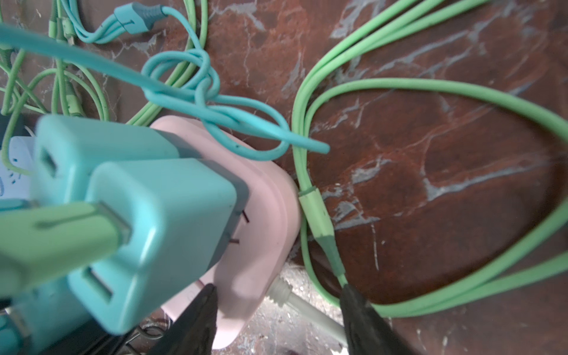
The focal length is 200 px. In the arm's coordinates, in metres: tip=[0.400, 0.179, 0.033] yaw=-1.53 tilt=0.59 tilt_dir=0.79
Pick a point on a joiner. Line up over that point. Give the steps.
Joiner: at (132, 18)
Where the gripper would land: (284, 280)
Error right in the image ≈ -0.105 m
Error up in the image ≈ 0.148 m
Image right, in the arm's axes = (cos(yaw), sin(yaw)) = (cos(-1.53), sin(-1.53)) = (0.041, -0.999)
Image up, in the arm's axes = (-sin(yaw), cos(yaw)) = (0.999, 0.041)
Move = error right × image right + error up × image up = -0.105 × (0.041, -0.999) + 0.148 × (0.999, 0.041) = (0.144, 0.111) m
Goal = tip + move = (0.400, 0.179) + (0.144, 0.111) = (0.544, 0.290) m
Distance to move = √(0.144² + 0.111²) = 0.182 m
Already lined up (within 0.02 m)? 0.182 ≥ 0.02, so no
